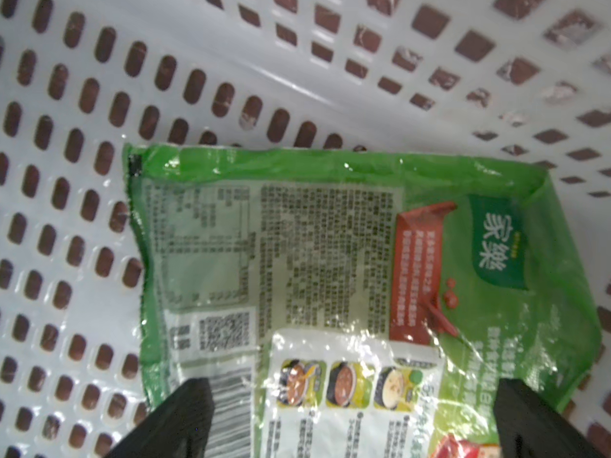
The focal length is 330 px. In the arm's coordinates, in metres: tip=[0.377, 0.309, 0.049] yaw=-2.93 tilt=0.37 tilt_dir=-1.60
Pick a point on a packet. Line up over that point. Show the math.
Packet: at (357, 283)
Spot straight below the gripper: (347, 356)
Error right in the image: about 0.003 m
Error up in the image: about 0.025 m
Image right, in the arm's axes = (cos(yaw), sin(yaw)) = (cos(-2.93), sin(-2.93)) = (-0.978, -0.210)
Image up, in the arm's axes = (-sin(yaw), cos(yaw)) = (0.210, -0.978)
Move = error right * image right + error up * image up = 0.003 * (-0.978, -0.210) + 0.025 * (0.210, -0.978) = (0.002, -0.025) m
Target = tip + move = (0.377, 0.309) + (0.002, -0.025) = (0.379, 0.284) m
Distance to move = sqrt(0.002^2 + (-0.025)^2) = 0.025 m
Lined up to begin with (within 0.02 m)? 0.025 >= 0.02, so no
